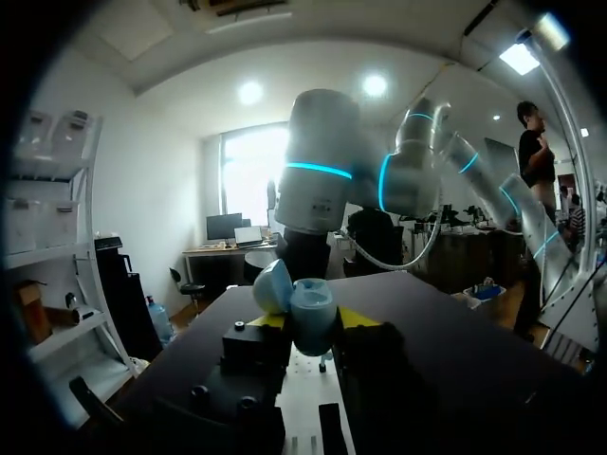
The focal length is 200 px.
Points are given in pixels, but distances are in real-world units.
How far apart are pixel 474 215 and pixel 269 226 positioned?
2656 millimetres

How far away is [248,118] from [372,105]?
1.767 m

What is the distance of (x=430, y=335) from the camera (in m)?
0.289

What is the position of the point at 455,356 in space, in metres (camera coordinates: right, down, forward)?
(0.226, 0.198, 0.207)

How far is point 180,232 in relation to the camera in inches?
85.81

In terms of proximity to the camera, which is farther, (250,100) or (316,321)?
(250,100)

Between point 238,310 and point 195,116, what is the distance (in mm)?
2717

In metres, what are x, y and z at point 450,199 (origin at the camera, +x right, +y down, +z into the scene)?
(1.973, -0.465, 2.348)

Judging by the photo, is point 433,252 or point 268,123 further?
point 268,123

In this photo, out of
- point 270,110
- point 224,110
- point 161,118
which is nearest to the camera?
point 161,118

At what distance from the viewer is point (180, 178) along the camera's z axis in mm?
2193

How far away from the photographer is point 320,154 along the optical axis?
21.5cm

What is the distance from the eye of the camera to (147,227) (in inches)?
62.35

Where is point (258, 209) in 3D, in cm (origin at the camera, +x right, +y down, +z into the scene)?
(-80.9, -32.8, 290.2)

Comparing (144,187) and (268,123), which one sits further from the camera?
(268,123)

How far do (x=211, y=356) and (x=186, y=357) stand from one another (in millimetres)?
53

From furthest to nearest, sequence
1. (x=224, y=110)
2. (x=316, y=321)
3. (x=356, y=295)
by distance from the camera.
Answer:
1. (x=224, y=110)
2. (x=356, y=295)
3. (x=316, y=321)

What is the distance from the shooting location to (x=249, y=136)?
277.8 cm

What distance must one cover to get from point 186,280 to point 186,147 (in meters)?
1.847

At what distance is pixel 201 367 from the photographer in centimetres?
24.6

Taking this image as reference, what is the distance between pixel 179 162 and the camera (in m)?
2.142

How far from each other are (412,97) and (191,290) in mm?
3496

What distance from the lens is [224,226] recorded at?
255.3cm
